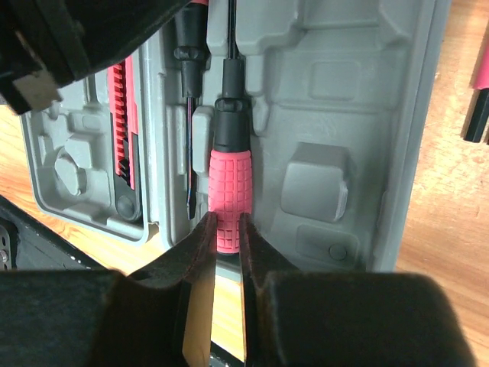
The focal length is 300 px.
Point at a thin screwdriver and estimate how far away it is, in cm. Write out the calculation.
Position in the image: (230, 171)
Edges: (215, 126), (249, 126)
Apparent size = 249 - 215 = 34 px
Physical size ≈ 1.6 cm
Distance from the camera = focal length * physical size / apparent size = 300 * 1.6 / 34 = 14.1 cm
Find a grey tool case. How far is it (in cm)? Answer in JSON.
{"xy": [340, 70], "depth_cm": 12.3}
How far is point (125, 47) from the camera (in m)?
0.087
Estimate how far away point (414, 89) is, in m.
0.099
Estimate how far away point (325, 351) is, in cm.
2.9
